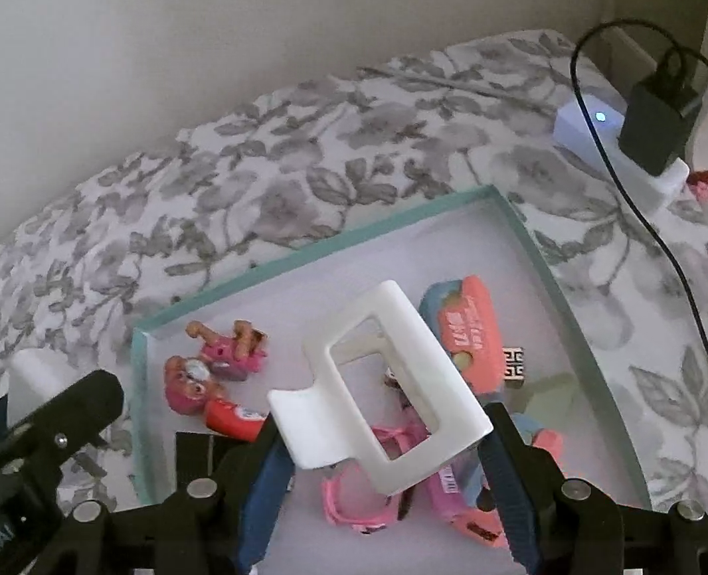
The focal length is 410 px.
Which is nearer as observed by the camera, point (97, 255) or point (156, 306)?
point (156, 306)

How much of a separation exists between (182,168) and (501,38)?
1.310 feet

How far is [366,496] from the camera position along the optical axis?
8.34 inches

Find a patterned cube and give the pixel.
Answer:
(513, 361)

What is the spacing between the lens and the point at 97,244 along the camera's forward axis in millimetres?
418

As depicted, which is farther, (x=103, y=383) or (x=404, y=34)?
(x=404, y=34)

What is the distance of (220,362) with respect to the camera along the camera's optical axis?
0.253 m

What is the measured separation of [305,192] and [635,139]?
0.265 m

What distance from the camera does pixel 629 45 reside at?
0.344 m

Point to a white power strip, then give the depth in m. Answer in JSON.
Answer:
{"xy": [575, 128], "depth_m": 0.271}

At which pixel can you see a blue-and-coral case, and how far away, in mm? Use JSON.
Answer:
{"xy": [461, 325], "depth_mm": 209}

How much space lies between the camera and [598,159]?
26.7 centimetres

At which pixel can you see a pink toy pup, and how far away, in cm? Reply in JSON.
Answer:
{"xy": [218, 364], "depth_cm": 25.2}

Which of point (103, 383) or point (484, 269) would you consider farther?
point (484, 269)

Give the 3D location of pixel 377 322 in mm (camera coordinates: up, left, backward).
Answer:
(-9, -6, -109)

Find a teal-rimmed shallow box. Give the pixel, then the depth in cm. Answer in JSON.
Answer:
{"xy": [534, 261], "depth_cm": 23.5}

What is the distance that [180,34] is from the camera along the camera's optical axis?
15.94 inches

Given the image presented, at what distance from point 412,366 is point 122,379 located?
0.310 meters

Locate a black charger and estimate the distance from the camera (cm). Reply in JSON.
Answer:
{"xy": [659, 121], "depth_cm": 19.2}

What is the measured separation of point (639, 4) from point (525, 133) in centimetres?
28.2

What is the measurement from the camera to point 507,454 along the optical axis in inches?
3.22

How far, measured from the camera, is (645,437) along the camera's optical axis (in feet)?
0.594

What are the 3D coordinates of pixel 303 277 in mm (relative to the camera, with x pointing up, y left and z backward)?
(7, 36, -293)
